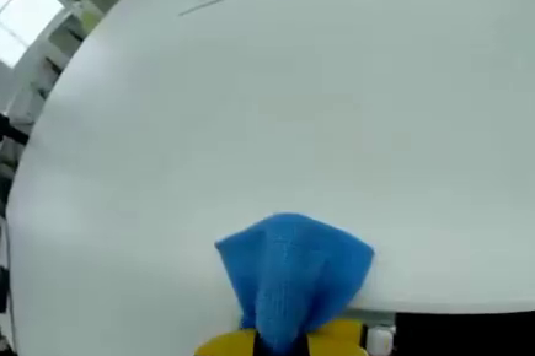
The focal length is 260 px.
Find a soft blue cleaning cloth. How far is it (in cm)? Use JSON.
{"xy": [295, 270], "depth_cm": 10.1}
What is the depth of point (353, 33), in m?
0.176
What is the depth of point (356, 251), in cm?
10.9
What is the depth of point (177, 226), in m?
0.176
